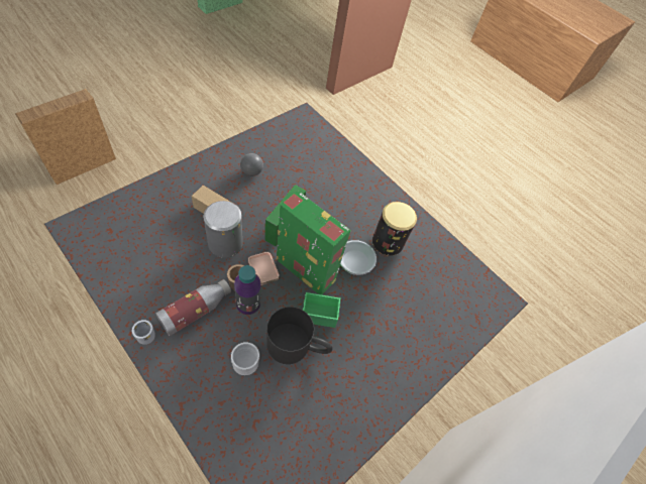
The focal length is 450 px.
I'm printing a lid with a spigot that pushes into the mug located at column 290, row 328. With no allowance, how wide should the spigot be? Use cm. 8
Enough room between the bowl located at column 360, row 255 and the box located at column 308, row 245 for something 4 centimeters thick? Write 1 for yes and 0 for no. 0
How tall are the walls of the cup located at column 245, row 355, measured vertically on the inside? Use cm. 4
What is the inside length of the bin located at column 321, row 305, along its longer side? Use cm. 7
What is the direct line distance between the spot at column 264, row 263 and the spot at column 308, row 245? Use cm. 16
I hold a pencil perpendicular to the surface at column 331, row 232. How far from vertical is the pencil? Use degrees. 0
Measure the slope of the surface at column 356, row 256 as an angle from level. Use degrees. 1
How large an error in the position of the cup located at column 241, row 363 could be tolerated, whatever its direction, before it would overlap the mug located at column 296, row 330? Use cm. 2
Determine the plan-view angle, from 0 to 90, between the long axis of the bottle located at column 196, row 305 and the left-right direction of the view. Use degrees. 39
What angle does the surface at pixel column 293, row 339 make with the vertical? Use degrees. 90
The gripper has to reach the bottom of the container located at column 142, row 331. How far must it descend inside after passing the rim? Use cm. 3
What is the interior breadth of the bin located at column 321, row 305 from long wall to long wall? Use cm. 4
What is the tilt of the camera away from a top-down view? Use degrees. 34
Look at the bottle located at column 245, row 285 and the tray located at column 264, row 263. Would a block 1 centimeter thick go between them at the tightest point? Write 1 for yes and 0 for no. 1
